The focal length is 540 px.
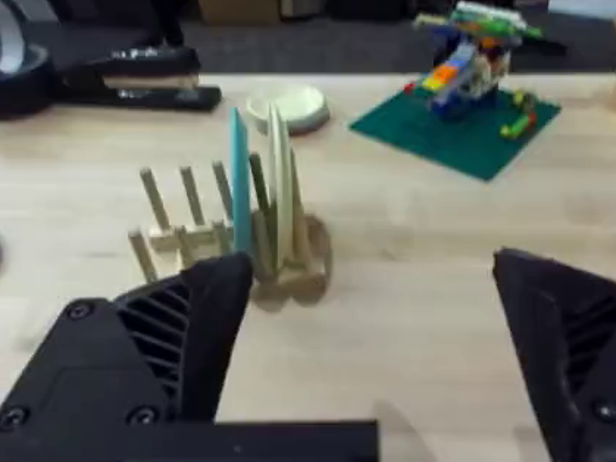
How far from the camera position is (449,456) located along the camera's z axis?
0.931 feet

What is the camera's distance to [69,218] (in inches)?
18.78

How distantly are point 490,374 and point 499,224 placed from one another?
0.141m

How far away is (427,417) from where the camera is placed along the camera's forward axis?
0.993 ft

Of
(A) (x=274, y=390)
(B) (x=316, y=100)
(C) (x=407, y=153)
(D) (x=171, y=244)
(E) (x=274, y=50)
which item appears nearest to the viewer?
(A) (x=274, y=390)

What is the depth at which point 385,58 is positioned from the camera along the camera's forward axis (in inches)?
109.38

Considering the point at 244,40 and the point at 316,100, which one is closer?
the point at 316,100

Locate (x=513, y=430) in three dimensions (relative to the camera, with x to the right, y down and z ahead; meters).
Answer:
(0.114, 0.111, 0.290)

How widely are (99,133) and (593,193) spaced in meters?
0.487

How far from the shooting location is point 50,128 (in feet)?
1.971

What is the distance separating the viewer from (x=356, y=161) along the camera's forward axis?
1.643 ft

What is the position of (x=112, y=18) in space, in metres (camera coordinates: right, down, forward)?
(-0.625, -0.688, 1.808)

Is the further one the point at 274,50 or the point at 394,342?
the point at 274,50

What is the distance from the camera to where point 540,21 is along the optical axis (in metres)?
2.789

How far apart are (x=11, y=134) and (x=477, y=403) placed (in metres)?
0.541

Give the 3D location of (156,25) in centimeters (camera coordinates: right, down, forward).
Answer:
(-48.3, -66.3, 179.2)

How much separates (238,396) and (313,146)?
274 mm

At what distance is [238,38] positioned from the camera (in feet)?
10.259

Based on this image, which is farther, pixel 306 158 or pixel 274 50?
pixel 274 50

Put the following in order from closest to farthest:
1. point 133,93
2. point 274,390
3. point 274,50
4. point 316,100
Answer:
point 274,390
point 316,100
point 133,93
point 274,50

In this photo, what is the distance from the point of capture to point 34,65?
0.613m

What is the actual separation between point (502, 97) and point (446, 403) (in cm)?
37.3

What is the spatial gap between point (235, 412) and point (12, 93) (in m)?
0.466
